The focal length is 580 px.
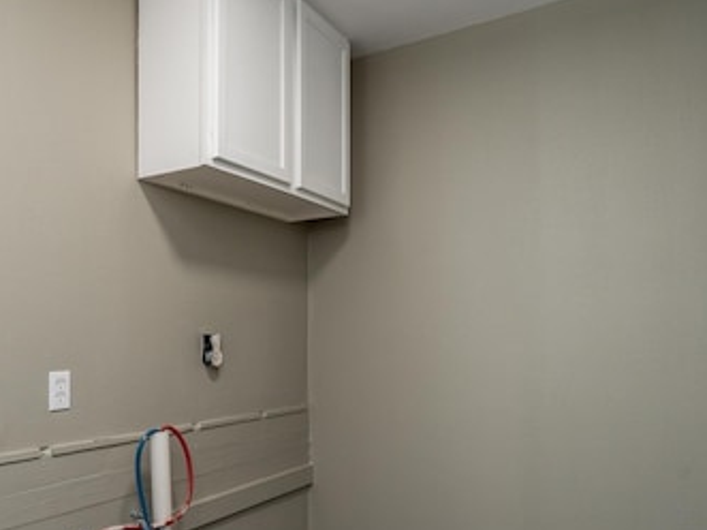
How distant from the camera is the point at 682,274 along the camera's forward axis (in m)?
2.29

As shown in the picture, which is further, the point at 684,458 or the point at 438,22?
the point at 438,22

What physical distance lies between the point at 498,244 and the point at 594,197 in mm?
406

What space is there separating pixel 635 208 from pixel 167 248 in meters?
1.81

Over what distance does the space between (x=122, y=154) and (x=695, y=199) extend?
2.08m

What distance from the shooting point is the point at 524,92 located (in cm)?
264

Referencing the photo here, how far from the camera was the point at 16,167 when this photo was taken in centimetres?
166

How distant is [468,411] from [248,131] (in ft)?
4.96

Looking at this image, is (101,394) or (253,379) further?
(253,379)

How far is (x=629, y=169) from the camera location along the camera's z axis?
2423 millimetres

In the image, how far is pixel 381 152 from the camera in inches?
115

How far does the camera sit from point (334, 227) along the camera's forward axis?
2987 mm

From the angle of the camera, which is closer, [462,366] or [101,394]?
[101,394]

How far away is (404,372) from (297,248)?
82cm

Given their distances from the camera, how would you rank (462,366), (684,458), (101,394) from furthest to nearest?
(462,366) → (684,458) → (101,394)

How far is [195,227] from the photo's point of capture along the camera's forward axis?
2286 mm

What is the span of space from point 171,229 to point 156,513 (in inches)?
40.8

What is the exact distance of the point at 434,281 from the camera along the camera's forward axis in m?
2.73

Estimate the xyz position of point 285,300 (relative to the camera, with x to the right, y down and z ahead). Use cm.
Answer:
(-35, 18, 283)

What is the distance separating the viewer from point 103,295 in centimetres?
187

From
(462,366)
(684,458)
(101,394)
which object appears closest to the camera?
(101,394)

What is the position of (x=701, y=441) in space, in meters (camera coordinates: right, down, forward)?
(1.27, 0.66, 2.19)

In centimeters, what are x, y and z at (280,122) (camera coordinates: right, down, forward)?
(-29, -53, 228)
